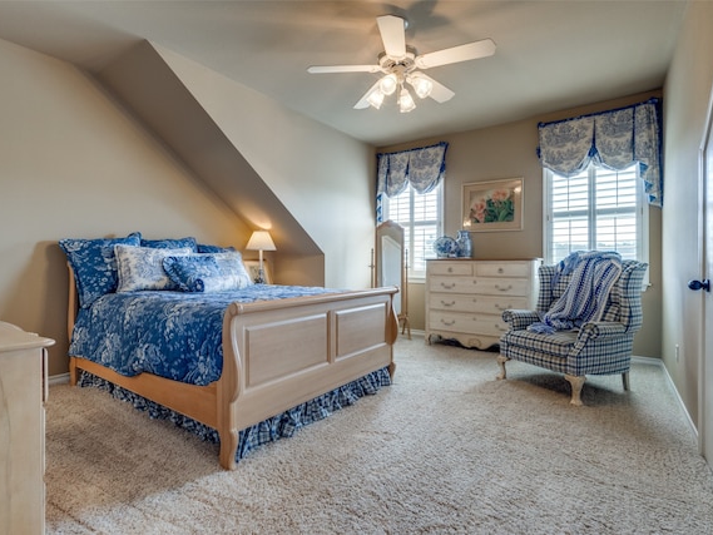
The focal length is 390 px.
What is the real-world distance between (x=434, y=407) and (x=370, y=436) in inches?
24.6

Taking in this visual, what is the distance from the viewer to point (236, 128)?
11.5ft

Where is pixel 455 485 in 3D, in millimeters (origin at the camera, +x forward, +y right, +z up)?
(1753, 439, -971)

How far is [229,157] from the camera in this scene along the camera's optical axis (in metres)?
3.65

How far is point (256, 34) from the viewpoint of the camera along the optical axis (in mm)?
2710

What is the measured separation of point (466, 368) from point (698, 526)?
2.08m

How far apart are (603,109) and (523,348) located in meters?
2.61

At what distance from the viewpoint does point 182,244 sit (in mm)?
3622

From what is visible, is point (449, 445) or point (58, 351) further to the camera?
point (58, 351)

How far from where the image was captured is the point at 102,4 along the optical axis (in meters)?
2.39

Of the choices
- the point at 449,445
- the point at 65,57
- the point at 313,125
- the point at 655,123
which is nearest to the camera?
the point at 449,445

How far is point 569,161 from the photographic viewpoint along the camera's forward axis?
4.08 m

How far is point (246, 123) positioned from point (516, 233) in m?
3.12

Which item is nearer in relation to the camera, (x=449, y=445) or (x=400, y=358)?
(x=449, y=445)

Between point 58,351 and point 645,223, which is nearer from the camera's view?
point 58,351

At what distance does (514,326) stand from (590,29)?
2218mm

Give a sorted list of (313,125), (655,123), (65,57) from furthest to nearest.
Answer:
1. (313,125)
2. (655,123)
3. (65,57)

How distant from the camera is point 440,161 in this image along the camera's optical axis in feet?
15.9

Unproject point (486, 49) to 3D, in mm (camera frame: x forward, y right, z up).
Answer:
(2289, 753, 1263)

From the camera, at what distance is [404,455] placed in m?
2.01

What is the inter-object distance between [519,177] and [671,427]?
285 centimetres

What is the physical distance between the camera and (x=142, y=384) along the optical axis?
92.6 inches

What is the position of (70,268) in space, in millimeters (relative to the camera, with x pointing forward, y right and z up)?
(3041, -2277, -11)
